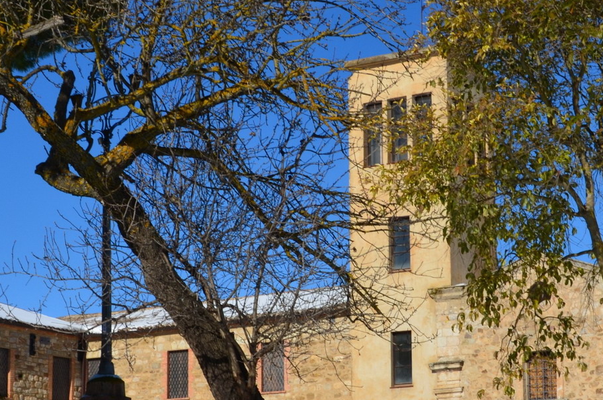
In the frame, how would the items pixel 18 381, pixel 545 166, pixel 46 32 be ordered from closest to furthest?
pixel 545 166
pixel 46 32
pixel 18 381

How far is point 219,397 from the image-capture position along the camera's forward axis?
37.3 ft

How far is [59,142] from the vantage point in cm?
1175

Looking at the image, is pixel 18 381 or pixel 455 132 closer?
pixel 455 132

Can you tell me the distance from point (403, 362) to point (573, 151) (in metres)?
19.4

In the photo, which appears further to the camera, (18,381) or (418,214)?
(18,381)

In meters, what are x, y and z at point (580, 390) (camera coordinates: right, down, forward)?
(6.87, 4.69, 27.21)

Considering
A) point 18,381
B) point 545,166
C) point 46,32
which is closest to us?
point 545,166

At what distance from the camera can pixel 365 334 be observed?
101 feet

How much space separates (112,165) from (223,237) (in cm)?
164

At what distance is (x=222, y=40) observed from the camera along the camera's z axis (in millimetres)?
11270

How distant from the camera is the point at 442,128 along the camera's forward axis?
11755 millimetres

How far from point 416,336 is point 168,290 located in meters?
19.0

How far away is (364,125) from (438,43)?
1396 mm

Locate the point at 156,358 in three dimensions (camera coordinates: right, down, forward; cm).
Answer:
(-444, 489, 3514)

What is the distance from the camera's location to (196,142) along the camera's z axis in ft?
43.2

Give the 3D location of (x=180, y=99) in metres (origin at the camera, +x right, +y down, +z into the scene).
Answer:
(-1.36, -1.13, 13.23)

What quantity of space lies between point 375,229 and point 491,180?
1.76m

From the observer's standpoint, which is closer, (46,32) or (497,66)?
(497,66)

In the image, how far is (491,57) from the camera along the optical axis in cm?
1211

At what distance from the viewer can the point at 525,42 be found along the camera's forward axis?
1166 cm

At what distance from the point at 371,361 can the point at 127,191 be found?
751 inches

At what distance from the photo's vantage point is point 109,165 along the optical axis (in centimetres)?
1192
